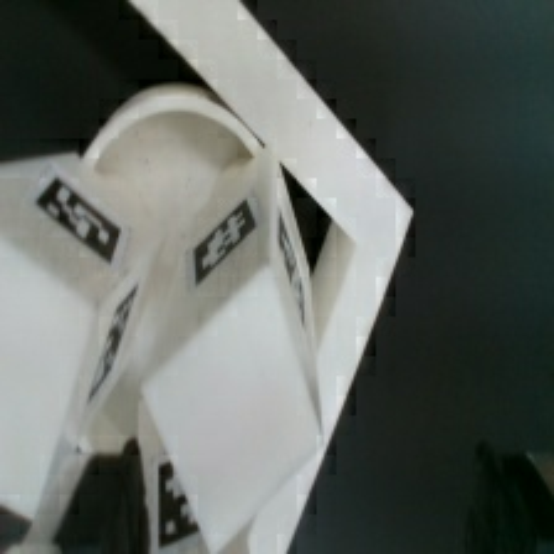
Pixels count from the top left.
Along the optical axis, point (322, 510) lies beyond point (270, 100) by 0.078 m.
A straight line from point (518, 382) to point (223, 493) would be 0.217 m long.
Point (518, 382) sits 0.246 m from the camera.
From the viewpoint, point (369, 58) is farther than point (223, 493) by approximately 0.084 m.
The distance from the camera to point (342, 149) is 0.160 m.
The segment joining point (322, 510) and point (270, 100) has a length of 0.142 m.
